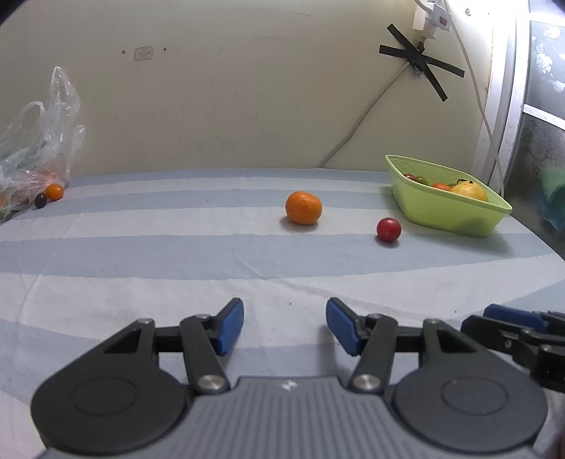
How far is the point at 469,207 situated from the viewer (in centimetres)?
25.3

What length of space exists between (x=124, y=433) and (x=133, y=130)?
46.8 centimetres

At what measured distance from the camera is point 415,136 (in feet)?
1.576

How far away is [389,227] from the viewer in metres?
0.244

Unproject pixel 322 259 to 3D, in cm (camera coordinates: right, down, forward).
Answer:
(2.9, 1.4, 22.0)

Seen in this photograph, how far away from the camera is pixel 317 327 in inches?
6.29

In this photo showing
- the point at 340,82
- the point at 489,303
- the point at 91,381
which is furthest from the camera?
the point at 340,82

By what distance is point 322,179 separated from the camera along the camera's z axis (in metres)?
0.411

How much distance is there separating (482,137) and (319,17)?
1.596ft

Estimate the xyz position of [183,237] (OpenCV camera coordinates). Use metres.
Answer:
(-0.098, -0.005, 0.232)

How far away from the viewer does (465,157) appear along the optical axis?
0.531 metres

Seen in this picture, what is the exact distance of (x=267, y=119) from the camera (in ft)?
1.363

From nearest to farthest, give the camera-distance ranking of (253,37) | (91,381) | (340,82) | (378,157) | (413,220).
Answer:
(91,381) → (413,220) → (253,37) → (340,82) → (378,157)

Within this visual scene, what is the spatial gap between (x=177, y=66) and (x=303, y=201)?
0.321 metres

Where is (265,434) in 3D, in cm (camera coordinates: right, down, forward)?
(-0.4, 3.6, 4.0)

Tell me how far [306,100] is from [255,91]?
90 mm

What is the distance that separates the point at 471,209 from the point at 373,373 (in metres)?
0.285

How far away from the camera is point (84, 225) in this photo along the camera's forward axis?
23.5 centimetres

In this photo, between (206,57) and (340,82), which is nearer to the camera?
(206,57)

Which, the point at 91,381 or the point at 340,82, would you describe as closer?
the point at 91,381

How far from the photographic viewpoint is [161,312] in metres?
0.156

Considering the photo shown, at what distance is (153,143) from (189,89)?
0.112m
